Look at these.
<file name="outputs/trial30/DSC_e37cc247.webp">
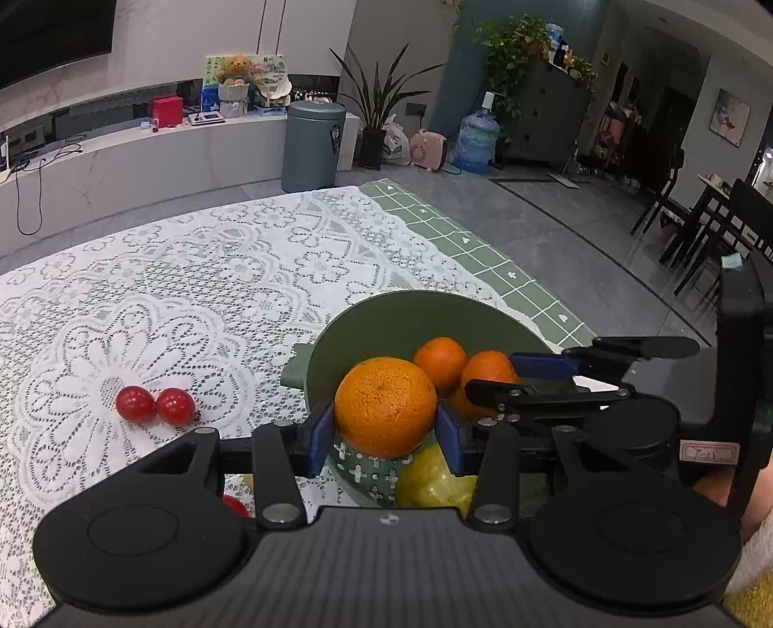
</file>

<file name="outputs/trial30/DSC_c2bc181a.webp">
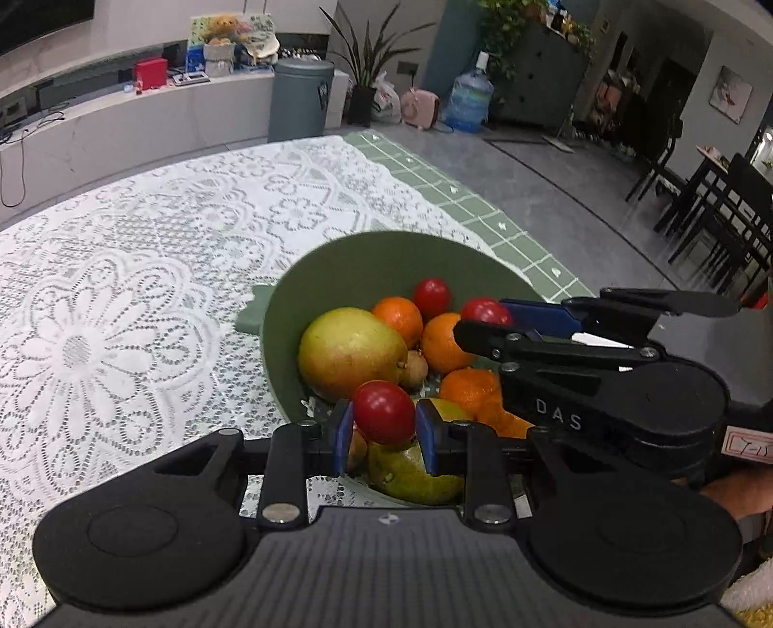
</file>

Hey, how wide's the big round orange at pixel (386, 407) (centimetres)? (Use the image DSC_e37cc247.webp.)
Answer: 4 centimetres.
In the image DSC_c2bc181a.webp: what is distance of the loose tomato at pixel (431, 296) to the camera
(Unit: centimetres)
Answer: 27 centimetres.
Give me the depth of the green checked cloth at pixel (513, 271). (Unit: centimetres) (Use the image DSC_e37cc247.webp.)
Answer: 52 centimetres.
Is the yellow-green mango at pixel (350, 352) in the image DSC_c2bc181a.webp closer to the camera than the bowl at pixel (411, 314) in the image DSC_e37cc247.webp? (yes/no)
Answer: Yes.
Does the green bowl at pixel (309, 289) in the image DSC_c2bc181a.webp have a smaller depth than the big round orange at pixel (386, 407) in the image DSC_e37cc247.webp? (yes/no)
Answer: No.
